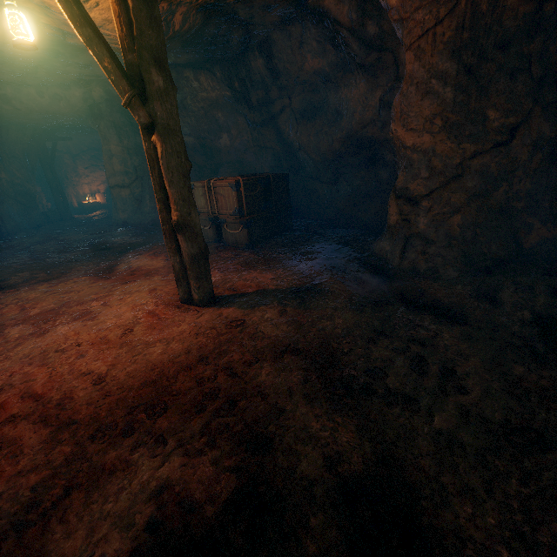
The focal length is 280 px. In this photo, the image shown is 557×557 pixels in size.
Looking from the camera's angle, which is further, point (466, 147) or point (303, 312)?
point (466, 147)

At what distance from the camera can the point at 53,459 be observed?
221 cm

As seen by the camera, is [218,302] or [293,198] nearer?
[218,302]

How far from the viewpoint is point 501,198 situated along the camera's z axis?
480 centimetres

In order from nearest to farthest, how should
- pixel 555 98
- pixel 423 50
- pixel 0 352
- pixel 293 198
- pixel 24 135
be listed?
pixel 0 352
pixel 423 50
pixel 555 98
pixel 293 198
pixel 24 135

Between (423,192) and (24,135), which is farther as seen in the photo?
(24,135)

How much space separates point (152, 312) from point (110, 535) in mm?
2878

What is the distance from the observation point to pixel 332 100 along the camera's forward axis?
8.21m

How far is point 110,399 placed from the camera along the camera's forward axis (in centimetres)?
275

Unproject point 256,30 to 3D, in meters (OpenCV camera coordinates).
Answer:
(-0.58, -6.44, 7.24)

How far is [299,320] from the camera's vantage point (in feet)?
12.5

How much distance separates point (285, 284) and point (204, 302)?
1.41m

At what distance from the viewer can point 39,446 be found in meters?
2.32

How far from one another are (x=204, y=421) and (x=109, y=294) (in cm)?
376

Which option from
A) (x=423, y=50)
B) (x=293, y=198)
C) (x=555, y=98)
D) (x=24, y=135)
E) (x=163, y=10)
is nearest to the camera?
(x=423, y=50)

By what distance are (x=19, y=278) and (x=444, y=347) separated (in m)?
8.23

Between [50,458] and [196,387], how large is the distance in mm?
1187

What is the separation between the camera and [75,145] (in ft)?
59.5

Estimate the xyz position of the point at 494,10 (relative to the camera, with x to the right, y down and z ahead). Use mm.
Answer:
(2883, -3579, 3713)

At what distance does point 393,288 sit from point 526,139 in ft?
10.1

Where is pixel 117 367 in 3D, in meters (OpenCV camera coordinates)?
(-1.82, 1.01, 3.16)

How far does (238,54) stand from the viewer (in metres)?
8.32

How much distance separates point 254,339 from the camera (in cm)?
347
